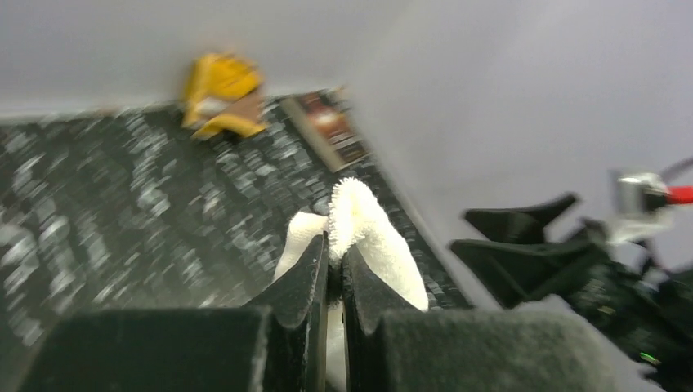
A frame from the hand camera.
Input: Based on this photo, what's the distance between point x=598, y=154 and point x=108, y=225 in mm?
Output: 817 millimeters
Input: point x=353, y=251 further from lens than point x=598, y=154
Output: Nope
Input: From this vantage point, how far off is point x=161, y=233 in mm?
Output: 529 millimeters
Input: What is the depth value of point x=517, y=301 in mm?
Output: 317 millimeters
Input: distance from camera to point x=108, y=225 in mm?
Output: 495 millimeters
Input: Depth of point x=268, y=118 from the viewer in mm?
Output: 776 millimeters
Input: Could you estimate how far point x=291, y=66 is from the camera in mm?
Output: 781 millimeters
